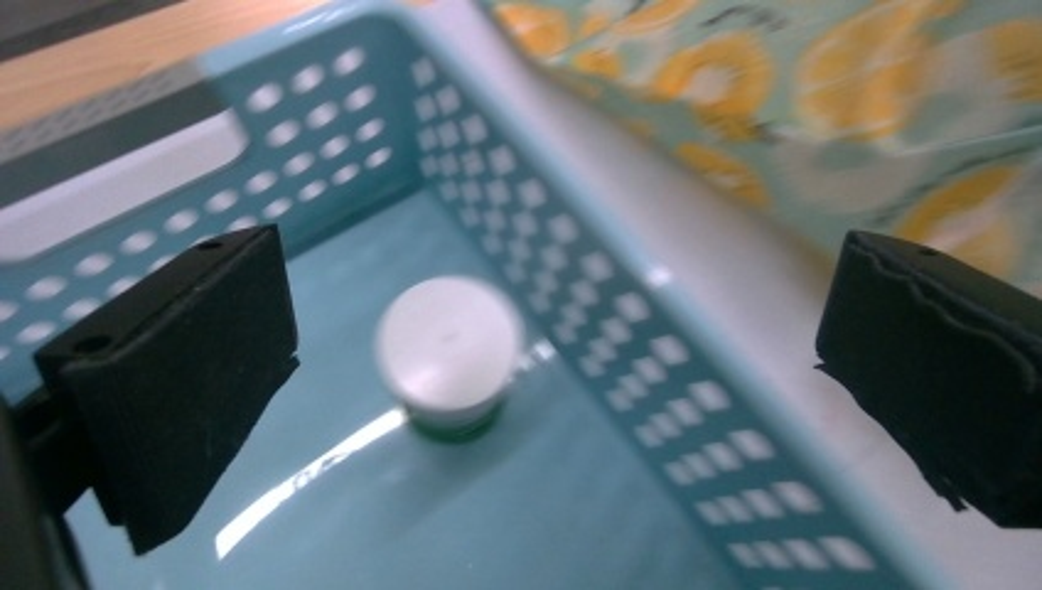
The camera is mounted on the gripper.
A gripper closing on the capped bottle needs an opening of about 4.1 cm.
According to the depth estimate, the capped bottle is 15.0 cm from the camera.
